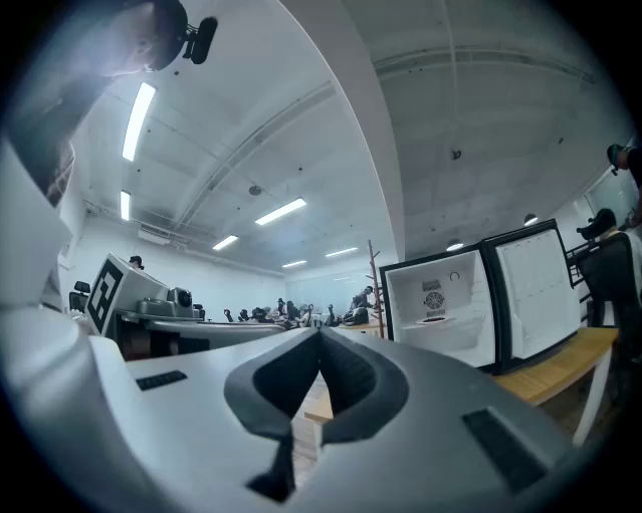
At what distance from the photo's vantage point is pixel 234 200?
3163 mm

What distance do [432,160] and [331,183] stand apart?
212.7cm

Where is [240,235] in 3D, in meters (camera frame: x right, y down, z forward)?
(-2.609, -0.683, 4.567)

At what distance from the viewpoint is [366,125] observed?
782 millimetres

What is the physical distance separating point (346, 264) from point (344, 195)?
2725 millimetres

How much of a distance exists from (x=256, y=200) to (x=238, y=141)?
5.200ft

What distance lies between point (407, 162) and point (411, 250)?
11.804 ft

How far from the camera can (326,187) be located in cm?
315.4

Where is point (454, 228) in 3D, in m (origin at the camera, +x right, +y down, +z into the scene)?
(4.502, -0.941, 4.100)

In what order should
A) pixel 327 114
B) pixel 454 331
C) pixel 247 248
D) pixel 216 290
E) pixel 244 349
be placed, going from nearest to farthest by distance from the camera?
pixel 244 349 < pixel 454 331 < pixel 327 114 < pixel 216 290 < pixel 247 248

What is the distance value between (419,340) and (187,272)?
5.638 metres

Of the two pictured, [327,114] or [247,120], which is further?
[327,114]

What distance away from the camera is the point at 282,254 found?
5906 millimetres

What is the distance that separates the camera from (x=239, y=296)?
4.893m

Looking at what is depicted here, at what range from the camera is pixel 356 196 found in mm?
3464

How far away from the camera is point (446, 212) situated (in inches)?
142.81

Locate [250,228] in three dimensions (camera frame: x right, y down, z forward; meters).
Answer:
(-2.119, -0.847, 4.292)

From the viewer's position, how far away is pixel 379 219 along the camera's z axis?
4399 mm

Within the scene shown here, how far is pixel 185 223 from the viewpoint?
3321mm

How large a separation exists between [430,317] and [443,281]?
0.595 ft

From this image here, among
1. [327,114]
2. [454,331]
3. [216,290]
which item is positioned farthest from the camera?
[216,290]

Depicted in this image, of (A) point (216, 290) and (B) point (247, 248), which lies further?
(B) point (247, 248)

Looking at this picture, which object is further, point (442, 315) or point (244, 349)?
point (442, 315)
